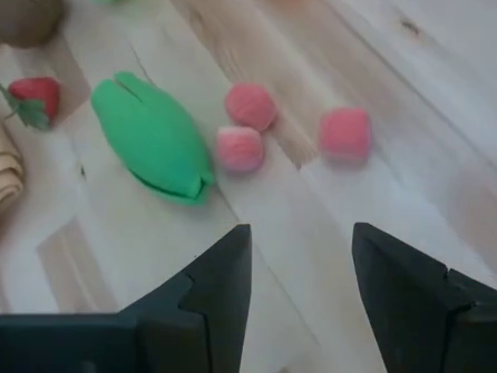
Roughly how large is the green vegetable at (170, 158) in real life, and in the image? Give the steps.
True size ≈ 8.8 cm
Edge pixels: (112, 80), (203, 201)
Size in pixels = √((203 − 112)² + (201 − 80)²) = 151 px
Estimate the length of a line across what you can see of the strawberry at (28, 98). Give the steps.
True size ≈ 3.4 cm
Edge pixels: (28, 78), (28, 125)
Size in pixels = 125 − 78 = 47 px
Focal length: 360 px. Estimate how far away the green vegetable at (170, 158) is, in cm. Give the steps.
Distance from the camera = focal length × true size ÷ size in pixels = 360 × 8.8 ÷ 151 = 21.0 cm
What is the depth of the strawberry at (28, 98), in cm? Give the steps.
Distance from the camera = focal length × true size ÷ size in pixels = 360 × 3.4 ÷ 47 = 26.0 cm
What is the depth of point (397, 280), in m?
0.08
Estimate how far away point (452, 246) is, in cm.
17.4
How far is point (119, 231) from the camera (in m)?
0.23
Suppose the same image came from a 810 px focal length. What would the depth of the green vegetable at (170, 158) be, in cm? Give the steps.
Distance from the camera = focal length × true size ÷ size in pixels = 810 × 8.8 ÷ 151 = 47.2 cm
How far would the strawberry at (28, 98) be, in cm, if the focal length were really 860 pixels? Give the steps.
Distance from the camera = focal length × true size ÷ size in pixels = 860 × 3.4 ÷ 47 = 62.2 cm
